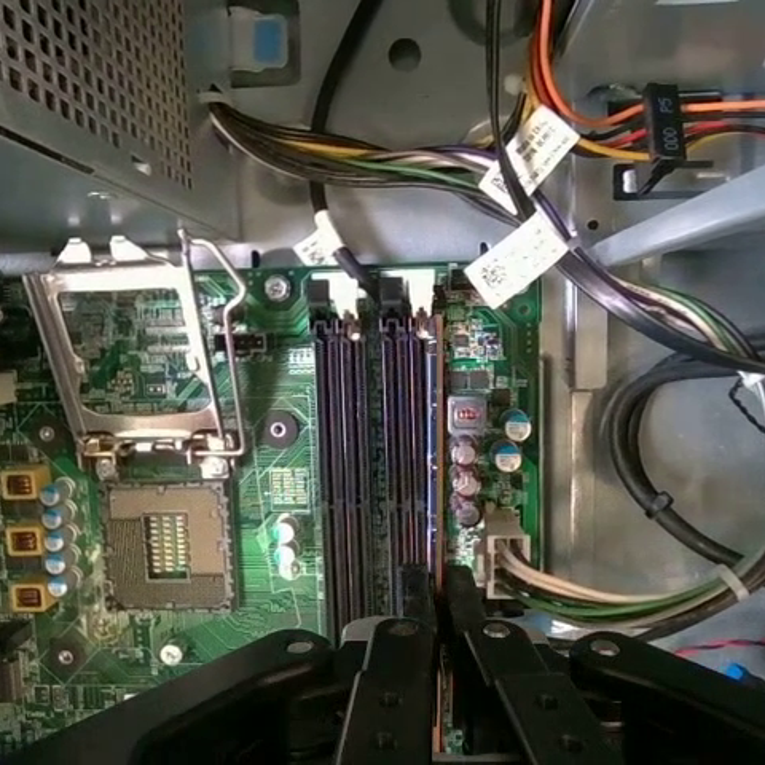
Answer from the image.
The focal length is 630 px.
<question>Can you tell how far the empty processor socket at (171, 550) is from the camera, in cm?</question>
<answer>The camera is 20.1 cm from the empty processor socket at (171, 550).</answer>
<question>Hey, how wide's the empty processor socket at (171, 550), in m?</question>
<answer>About 0.040 m, judging by the image.</answer>
